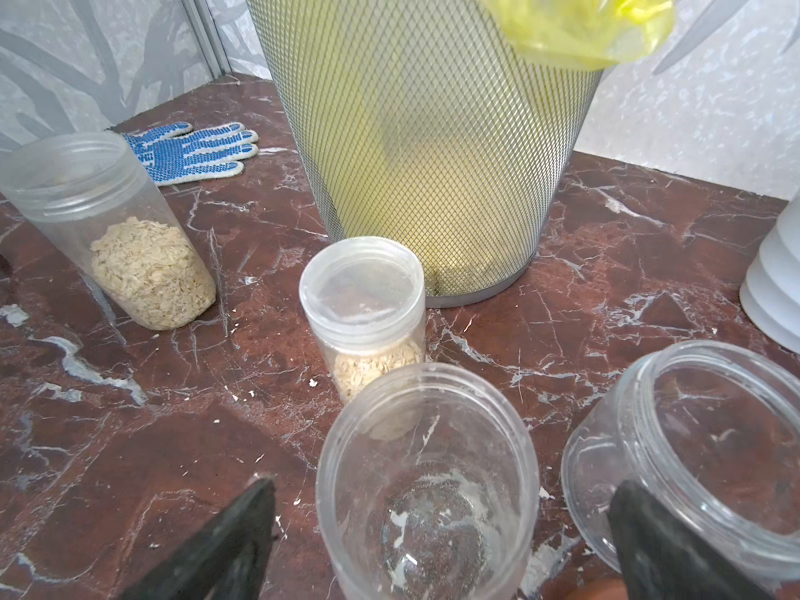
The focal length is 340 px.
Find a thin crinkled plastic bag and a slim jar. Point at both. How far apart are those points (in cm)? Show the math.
Thin crinkled plastic bag: at (570, 34), depth ≈ 13.5 cm
Slim jar: at (363, 282), depth ≈ 15.2 cm
Difference across the image ≈ 12.7 cm
Depth difference = 15.2 − 13.5 = 1.7 cm
Total distance = √(difference across the image² + depth difference²) = √(12.7² + 1.7²) = 12.8 cm
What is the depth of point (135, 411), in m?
0.232
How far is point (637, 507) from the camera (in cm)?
8.4
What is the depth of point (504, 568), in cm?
9.1
